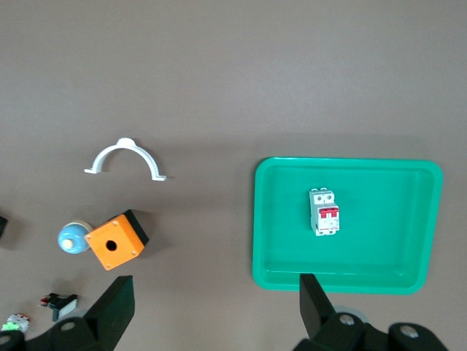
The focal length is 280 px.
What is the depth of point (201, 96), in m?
0.511
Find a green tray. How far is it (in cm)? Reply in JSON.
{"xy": [387, 197], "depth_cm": 53.3}
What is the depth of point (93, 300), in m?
0.614
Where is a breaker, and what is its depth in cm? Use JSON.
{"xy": [325, 210], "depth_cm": 47.5}
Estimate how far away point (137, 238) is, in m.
0.532
